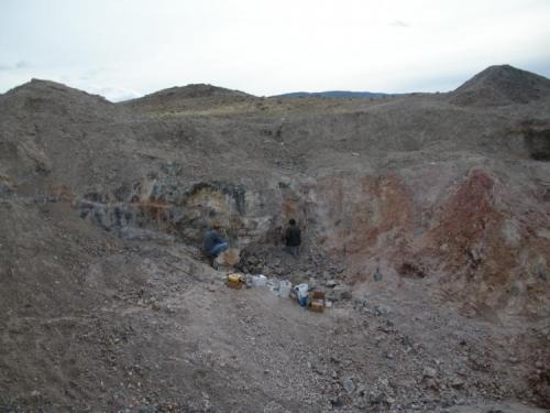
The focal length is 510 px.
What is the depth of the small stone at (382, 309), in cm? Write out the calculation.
Edges: (374, 309), (390, 309)
Real size ~ 33.7 cm
Size in the image = 390 - 374 = 16 px
Distance from the camera = focal length * real size / size in the image = 510 * 33.7 / 16 = 1074.2 cm
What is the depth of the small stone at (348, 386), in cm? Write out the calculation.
Edges: (344, 379), (352, 392)
Real size ~ 26.6 cm
Size in the image = sqrt((352 - 344)**2 + (392 - 379)**2) = 15 px
Distance from the camera = focal length * real size / size in the image = 510 * 26.6 / 15 = 904.4 cm
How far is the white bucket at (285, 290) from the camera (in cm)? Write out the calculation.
Edges: (285, 279), (285, 298)
Real size ~ 37.1 cm
Size in the image = 298 - 279 = 19 px
Distance from the camera = focal length * real size / size in the image = 510 * 37.1 / 19 = 995.8 cm
